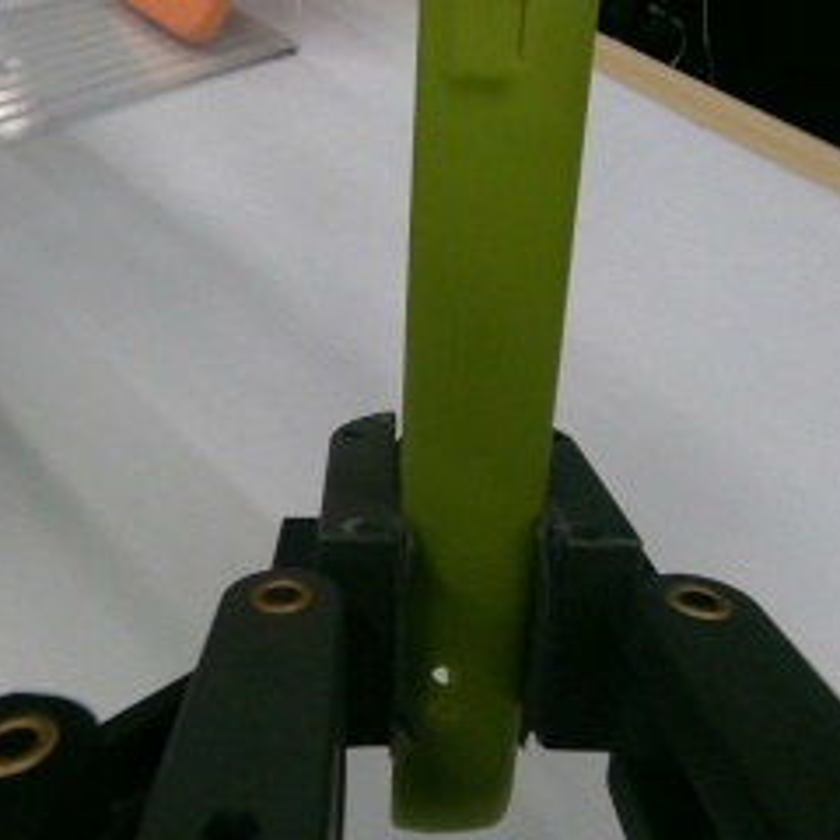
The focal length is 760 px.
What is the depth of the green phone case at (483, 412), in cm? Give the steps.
Physical size ≈ 1.5 cm
Edge pixels: (402, 405), (552, 419)
Size in pixels = √((552 - 402)² + (419 - 405)²) = 151 px
Depth = focal length × physical size / size in pixels = 760 × 1.5 / 151 = 7.5 cm
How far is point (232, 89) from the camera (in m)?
0.32
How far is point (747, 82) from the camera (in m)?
1.43
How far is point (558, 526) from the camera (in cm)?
7.5
